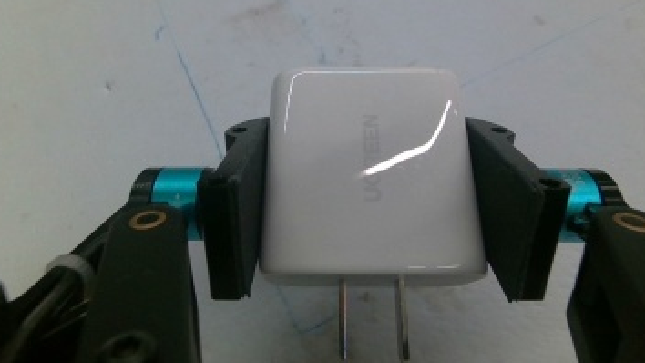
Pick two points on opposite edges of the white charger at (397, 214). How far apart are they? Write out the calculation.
Real size ≈ 4.1 cm
Edge pixels: (265, 214), (476, 214)
Size in the image = 476 − 265 = 211 px
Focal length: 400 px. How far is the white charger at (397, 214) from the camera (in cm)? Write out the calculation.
Distance from the camera = focal length × real size / size in the image = 400 × 4.1 / 211 = 7.8 cm
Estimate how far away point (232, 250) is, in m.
0.064
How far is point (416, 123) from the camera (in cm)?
8.4
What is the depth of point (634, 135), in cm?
14.1
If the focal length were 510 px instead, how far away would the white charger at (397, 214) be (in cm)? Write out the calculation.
Distance from the camera = focal length × real size / size in the image = 510 × 4.1 / 211 = 9.9 cm
